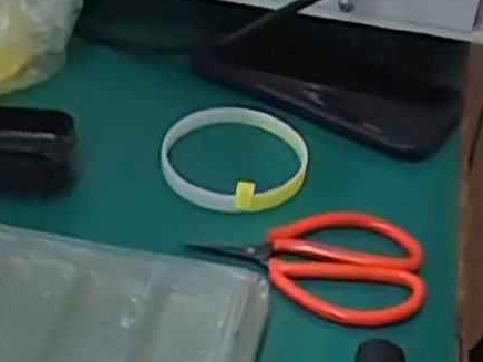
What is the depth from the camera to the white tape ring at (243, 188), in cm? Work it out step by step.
Edges: (160, 159), (309, 159)
True span across the line of sight ≈ 8.4 cm
Span in pixels = 309 − 160 = 149 px
Focal length ≈ 850 px
Depth = focal length × true span / span in pixels = 850 × 8.4 / 149 = 47.9 cm
